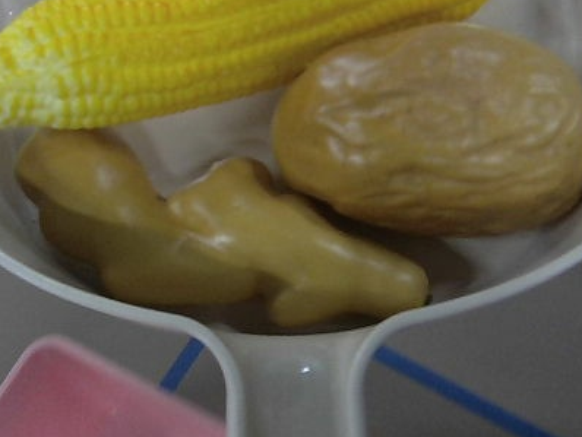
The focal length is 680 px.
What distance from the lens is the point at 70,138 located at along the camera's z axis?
19.1cm

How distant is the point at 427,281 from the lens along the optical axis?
0.20 meters

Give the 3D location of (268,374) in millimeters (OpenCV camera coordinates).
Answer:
(-5, 34, 149)

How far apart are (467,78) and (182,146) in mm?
94

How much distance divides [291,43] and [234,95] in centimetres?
2.3

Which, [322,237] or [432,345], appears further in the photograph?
[432,345]

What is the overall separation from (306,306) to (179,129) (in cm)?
7.7

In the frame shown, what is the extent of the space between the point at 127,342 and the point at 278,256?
0.821 feet

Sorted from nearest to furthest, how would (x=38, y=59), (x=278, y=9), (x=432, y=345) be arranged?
(x=38, y=59), (x=278, y=9), (x=432, y=345)

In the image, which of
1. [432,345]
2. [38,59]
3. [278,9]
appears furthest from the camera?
[432,345]

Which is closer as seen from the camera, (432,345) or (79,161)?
(79,161)

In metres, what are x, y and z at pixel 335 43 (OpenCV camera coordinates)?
(0.013, -0.053, 0.208)

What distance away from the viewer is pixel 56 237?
19.3cm

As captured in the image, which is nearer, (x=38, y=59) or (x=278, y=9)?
(x=38, y=59)

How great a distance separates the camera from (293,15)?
0.20 metres

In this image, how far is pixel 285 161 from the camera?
19.6cm

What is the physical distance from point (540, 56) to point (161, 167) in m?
0.12

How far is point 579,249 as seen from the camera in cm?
17.6

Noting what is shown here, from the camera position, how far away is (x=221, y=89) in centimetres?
19.8

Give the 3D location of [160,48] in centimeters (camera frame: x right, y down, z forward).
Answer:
(-3.6, -4.6, 18.4)

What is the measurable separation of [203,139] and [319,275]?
67 mm

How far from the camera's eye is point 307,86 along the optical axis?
0.19 m

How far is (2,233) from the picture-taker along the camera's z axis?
0.19 metres
